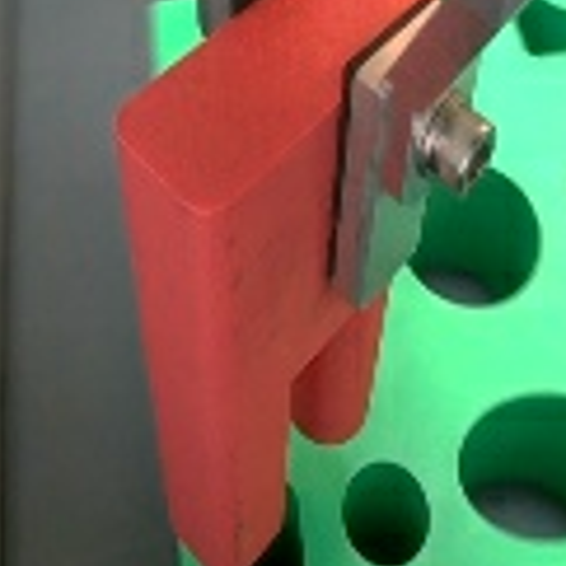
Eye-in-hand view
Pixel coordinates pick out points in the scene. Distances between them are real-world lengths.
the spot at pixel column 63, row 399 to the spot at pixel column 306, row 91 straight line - 21.2 cm
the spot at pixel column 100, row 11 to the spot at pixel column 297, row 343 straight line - 31.2 cm
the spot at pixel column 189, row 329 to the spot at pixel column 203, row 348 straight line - 0.3 cm
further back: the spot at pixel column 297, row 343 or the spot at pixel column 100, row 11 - The spot at pixel column 100, row 11
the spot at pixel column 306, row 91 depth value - 12.2 cm
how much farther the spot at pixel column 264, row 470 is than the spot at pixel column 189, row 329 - 3.5 cm
